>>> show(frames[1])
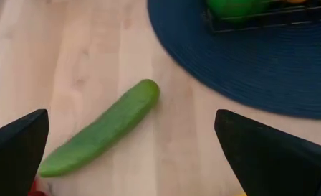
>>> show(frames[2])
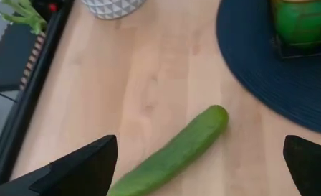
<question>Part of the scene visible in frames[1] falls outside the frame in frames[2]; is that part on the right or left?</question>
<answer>Right</answer>
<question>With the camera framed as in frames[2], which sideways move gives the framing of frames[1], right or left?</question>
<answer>Right</answer>
